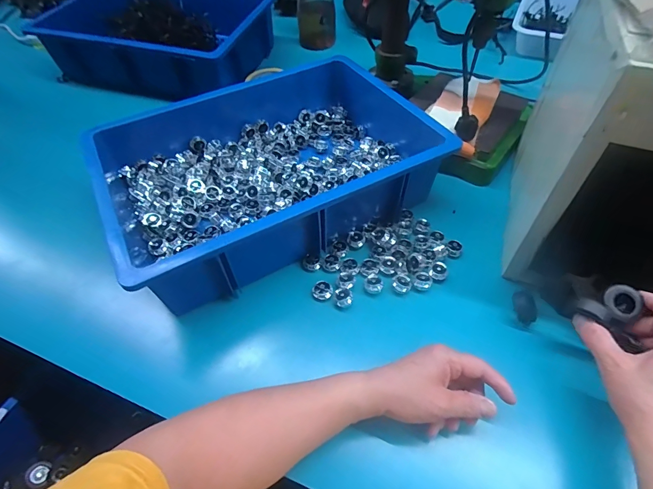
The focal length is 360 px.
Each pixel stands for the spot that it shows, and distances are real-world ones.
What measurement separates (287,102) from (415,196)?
30.3 centimetres

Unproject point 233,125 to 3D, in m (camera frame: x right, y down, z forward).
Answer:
(-0.165, -0.211, 0.640)

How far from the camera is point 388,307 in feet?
1.481

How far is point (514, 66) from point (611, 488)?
34.68 inches

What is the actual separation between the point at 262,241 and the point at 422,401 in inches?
9.12

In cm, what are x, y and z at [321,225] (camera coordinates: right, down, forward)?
(-0.5, -2.3, 43.6)

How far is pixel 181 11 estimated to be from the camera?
2.736ft

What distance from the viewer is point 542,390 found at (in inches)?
15.83

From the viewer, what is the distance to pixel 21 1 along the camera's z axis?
1.391m

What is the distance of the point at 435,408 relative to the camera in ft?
1.056

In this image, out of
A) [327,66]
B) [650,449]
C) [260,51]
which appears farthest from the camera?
[260,51]

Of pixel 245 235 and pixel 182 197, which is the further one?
pixel 182 197

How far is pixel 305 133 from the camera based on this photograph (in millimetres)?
643

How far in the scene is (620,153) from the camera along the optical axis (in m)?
0.446

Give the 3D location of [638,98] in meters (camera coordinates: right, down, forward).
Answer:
(0.239, -0.112, 0.276)

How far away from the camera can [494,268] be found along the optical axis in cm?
48.5

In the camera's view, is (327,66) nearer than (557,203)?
No

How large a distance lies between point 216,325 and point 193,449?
0.666ft

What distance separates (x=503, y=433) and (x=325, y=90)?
600mm

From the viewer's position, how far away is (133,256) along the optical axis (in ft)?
1.543

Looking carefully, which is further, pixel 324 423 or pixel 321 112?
pixel 321 112

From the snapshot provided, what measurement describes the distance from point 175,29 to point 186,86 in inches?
8.29

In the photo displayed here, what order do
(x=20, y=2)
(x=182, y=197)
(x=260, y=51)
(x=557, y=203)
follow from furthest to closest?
(x=20, y=2) → (x=260, y=51) → (x=182, y=197) → (x=557, y=203)
